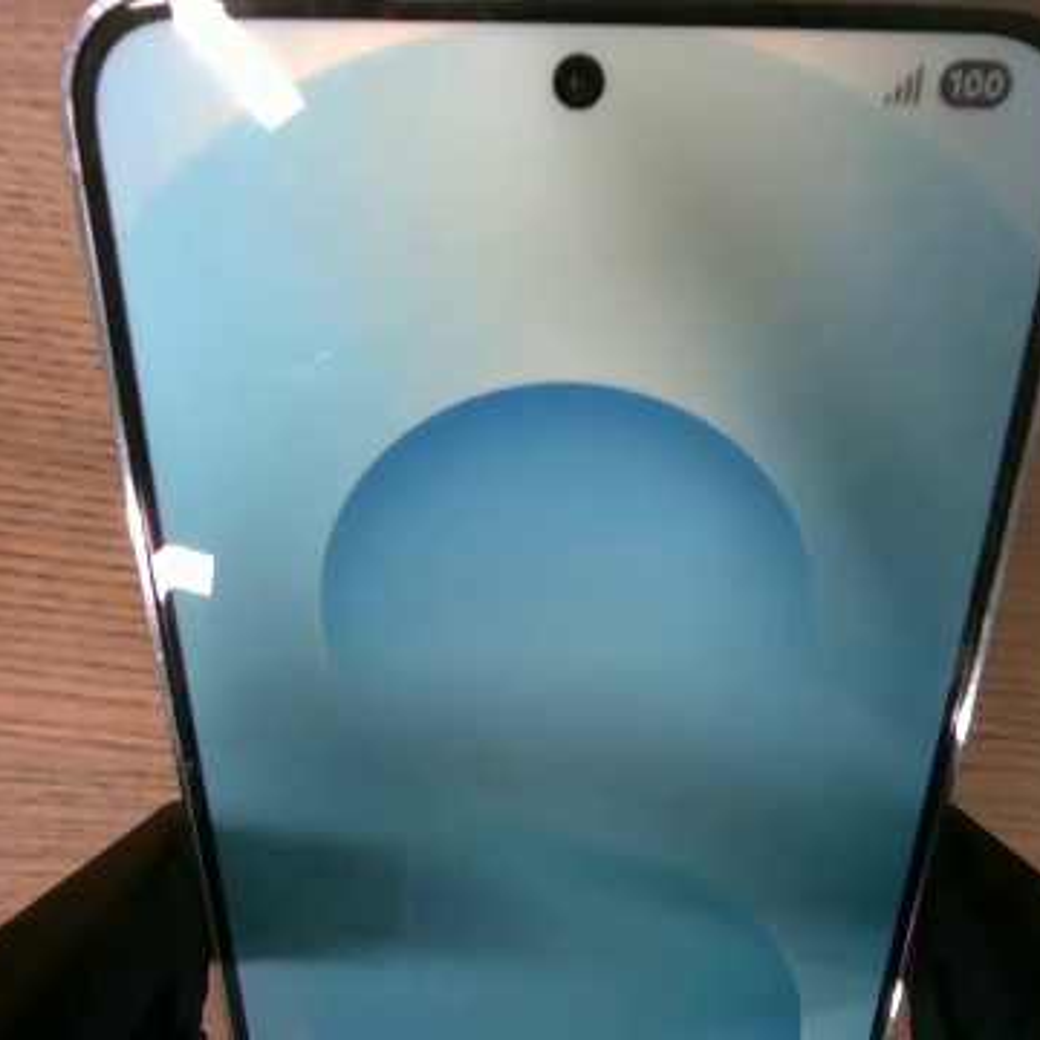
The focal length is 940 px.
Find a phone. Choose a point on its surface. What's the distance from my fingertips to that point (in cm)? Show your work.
Where the fingertips would meet: pixel (562, 854), depth ~ 9.5 cm
Phone: pixel (585, 278), depth ~ 6.8 cm
Forward = object depth - fingertip depth = 6.8 - 9.5 = -2.7 cm
Right of the fingertips ~ 0.2 cm
Down from the fingertips ~ -5.1 cm
Total distance = sqrt(forward**2 + right**2 + down**2) = sqrt((-2.7)**2 + 0.2**2 + (-5.1)**2) = 5.8 cm
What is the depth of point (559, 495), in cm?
7.4
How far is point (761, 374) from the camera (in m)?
0.071
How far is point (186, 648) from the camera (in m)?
0.079
